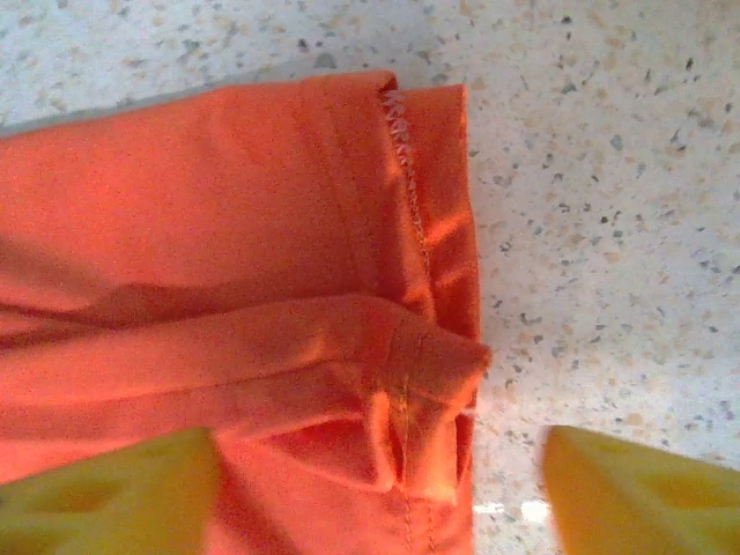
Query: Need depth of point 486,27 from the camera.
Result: Around 10.8 centimetres
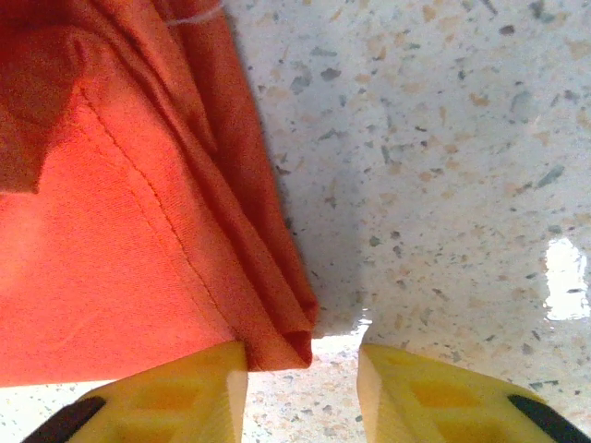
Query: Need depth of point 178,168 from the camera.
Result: Around 7.3 centimetres
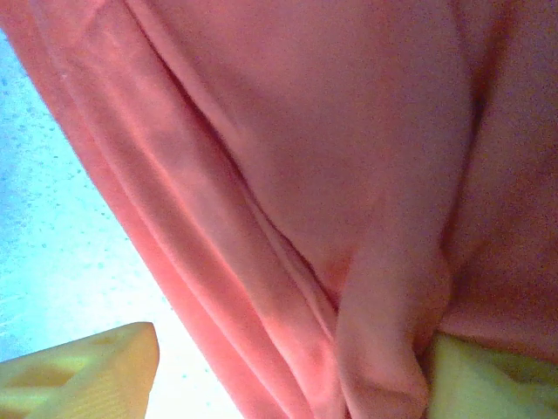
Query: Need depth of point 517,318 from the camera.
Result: Around 7.6 centimetres
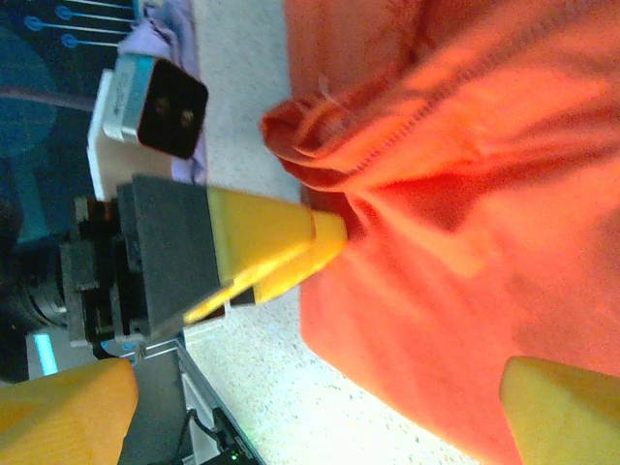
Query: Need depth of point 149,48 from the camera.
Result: Around 39.7 centimetres
